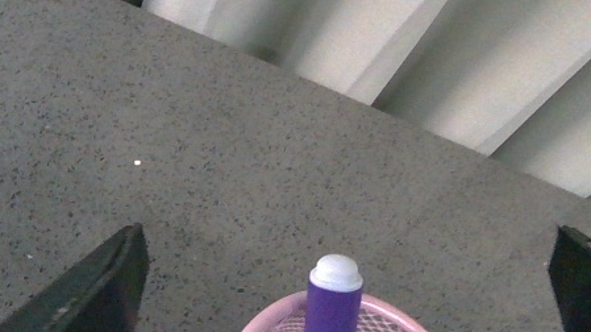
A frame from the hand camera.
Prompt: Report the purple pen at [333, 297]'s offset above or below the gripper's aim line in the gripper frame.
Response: down: 31 mm

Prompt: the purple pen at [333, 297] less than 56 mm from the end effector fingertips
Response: yes

